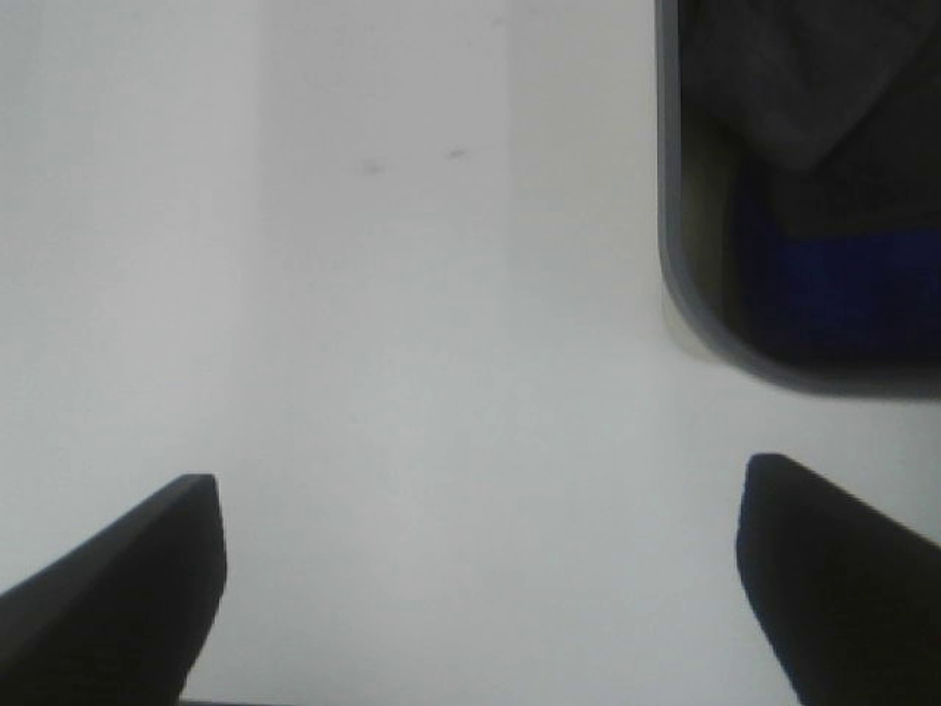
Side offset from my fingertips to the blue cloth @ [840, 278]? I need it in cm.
Right: 19.8 centimeters
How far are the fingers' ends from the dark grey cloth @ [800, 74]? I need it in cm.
35.0 centimeters
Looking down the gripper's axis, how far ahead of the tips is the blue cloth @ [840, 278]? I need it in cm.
26.5 centimeters
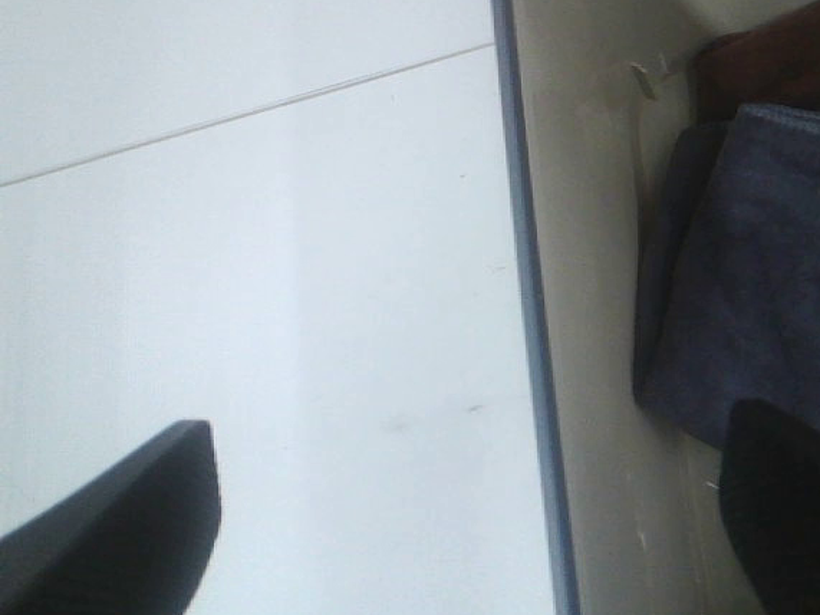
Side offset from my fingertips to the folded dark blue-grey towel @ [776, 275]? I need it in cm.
Right: 15.7 centimeters
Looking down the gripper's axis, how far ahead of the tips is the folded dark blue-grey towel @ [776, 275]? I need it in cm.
22.1 centimeters
